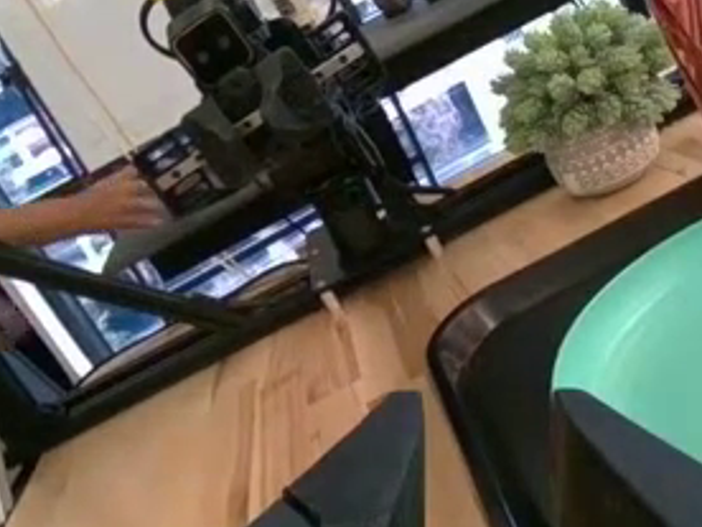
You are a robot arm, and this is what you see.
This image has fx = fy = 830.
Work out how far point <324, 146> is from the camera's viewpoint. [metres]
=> 0.712
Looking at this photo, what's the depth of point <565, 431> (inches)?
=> 3.7
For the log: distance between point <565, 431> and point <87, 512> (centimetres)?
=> 59.3
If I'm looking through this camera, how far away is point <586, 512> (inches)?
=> 3.4
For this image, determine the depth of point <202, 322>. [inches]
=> 30.4
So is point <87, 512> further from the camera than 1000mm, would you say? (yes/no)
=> no
